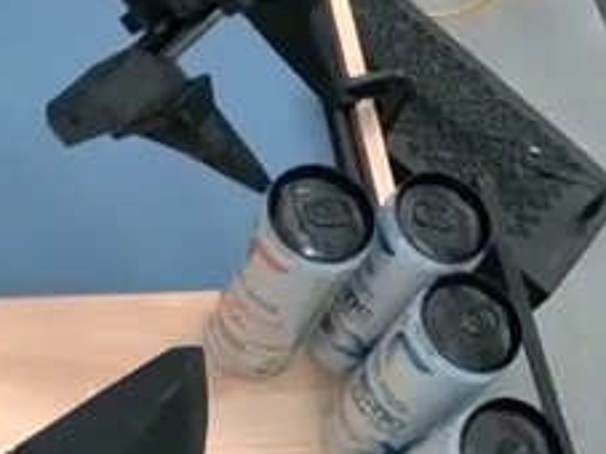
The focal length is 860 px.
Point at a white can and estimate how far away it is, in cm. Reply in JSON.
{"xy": [316, 214], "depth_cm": 42.1}
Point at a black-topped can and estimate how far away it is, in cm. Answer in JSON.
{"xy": [447, 345], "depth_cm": 40.9}
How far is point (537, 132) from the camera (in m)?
1.178
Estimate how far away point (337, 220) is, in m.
0.422
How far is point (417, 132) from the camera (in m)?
1.105
